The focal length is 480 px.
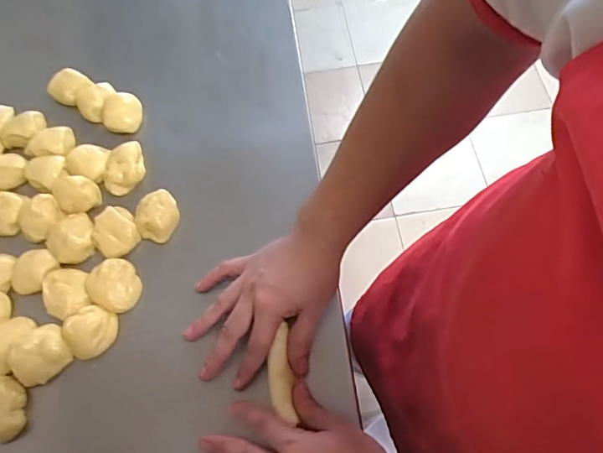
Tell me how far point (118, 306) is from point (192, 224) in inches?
4.72

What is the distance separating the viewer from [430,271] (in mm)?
467

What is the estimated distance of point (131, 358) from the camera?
50.2cm

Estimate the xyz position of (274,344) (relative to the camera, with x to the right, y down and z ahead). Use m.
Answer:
(-0.027, 0.115, 0.470)

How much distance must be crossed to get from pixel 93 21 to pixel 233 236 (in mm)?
399

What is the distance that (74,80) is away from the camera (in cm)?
62.5

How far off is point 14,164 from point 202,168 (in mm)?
224

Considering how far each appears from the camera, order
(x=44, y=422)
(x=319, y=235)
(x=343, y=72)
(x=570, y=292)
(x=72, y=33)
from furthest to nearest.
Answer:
(x=343, y=72) > (x=72, y=33) > (x=44, y=422) > (x=319, y=235) > (x=570, y=292)

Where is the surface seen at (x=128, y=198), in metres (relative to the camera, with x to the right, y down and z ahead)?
(-0.204, -0.033, 0.567)

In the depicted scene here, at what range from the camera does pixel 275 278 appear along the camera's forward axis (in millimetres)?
460

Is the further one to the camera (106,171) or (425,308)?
(106,171)

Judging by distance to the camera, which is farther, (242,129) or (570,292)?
(242,129)

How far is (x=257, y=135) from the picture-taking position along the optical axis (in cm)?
61.1

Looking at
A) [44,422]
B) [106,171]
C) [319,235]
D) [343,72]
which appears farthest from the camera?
[343,72]

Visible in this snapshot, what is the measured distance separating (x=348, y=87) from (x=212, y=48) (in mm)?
1149

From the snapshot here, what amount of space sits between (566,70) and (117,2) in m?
0.671

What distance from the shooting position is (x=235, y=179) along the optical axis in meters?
0.581

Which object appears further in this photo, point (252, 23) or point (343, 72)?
point (343, 72)

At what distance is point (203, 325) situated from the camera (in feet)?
1.617

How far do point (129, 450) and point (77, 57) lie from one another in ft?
1.647

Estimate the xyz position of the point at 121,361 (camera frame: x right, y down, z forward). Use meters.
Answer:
(-0.188, 0.140, 0.502)

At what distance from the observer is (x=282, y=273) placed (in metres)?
0.458

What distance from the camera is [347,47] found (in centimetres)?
196.0
